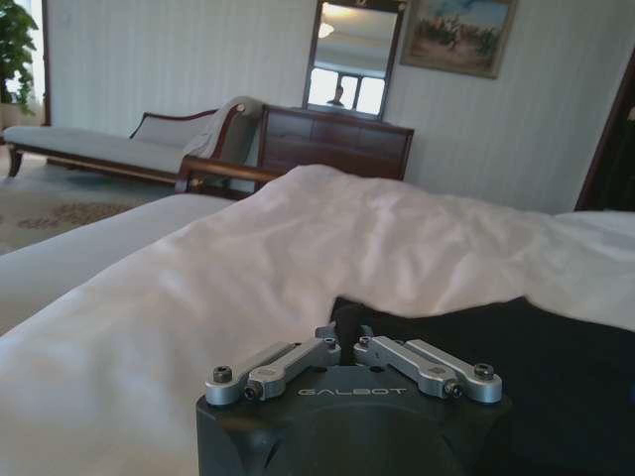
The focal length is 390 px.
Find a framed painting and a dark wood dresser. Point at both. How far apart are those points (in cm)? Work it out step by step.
Framed painting: at (452, 35), depth ≈ 314.0 cm
Dark wood dresser: at (362, 148), depth ≈ 299.5 cm
Offset across the image ≈ 121.5 cm
Depth offset = 314.0 - 299.5 = 14.5 cm
Distance = sqrt(offset across the image^2 + depth offset^2) = sqrt(121.5^2 + 14.5^2) = 122.4 cm
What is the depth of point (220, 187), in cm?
355.3
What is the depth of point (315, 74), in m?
3.313
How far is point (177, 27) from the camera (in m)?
3.336
